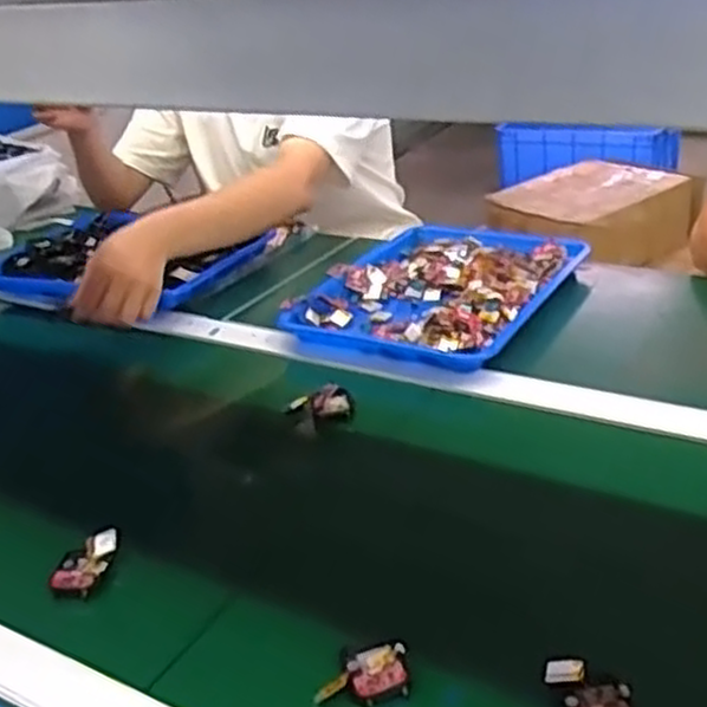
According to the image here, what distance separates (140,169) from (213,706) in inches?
36.89

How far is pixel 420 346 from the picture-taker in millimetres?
847

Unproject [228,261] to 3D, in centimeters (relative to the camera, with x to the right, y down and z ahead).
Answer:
(-14.7, -10.8, 104.8)

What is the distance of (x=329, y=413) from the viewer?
80.3 centimetres

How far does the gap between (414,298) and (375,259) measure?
3.17 inches

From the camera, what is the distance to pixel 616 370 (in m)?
0.861

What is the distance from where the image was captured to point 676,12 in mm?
229

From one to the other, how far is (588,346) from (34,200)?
0.853 meters

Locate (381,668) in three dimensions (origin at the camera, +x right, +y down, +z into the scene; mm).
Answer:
(16, 185, 531)

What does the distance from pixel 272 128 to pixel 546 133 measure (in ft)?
5.620

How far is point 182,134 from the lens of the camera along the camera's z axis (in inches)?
50.87

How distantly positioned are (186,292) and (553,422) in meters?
0.428

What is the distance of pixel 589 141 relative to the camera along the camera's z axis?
8.610 ft

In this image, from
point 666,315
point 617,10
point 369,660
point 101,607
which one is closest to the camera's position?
point 617,10

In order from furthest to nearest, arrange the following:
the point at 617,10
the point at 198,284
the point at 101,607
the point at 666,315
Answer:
the point at 198,284 > the point at 666,315 > the point at 101,607 > the point at 617,10

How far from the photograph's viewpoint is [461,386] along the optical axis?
0.816 metres

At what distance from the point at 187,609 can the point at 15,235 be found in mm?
843

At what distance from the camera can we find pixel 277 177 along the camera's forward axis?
1.030 meters

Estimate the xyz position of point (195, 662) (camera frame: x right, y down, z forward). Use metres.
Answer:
(-0.099, 0.195, 0.571)

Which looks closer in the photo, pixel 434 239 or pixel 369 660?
pixel 369 660

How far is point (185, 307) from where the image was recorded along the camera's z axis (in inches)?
40.09

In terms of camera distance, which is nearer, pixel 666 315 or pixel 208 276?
pixel 666 315
